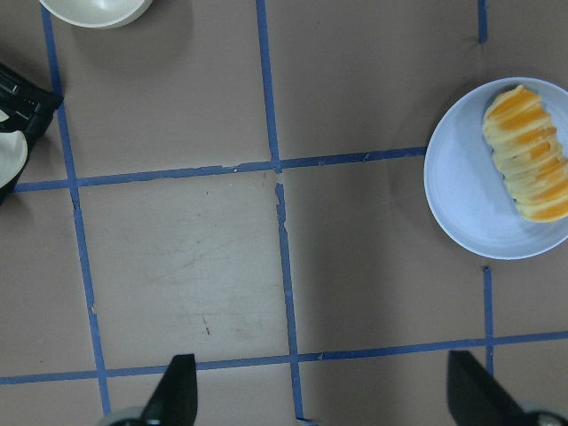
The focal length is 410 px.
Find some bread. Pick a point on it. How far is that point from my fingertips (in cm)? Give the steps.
Where the fingertips would meet: pixel (318, 362), depth ≈ 16.0 cm
Bread: pixel (529, 153), depth ≈ 42.8 cm
Forward = object depth - fingertip depth = 42.8 - 16.0 = 26.8 cm
Right of the fingertips ≈ 24.1 cm
Down from the fingertips ≈ -12.1 cm
Straight-line distance = √(forward² + right² + down²) = √(26.8² + 24.1² + (-12.1)²) = 38.0 cm
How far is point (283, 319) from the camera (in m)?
0.50
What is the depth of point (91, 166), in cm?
47.9
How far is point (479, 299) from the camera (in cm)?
49.8
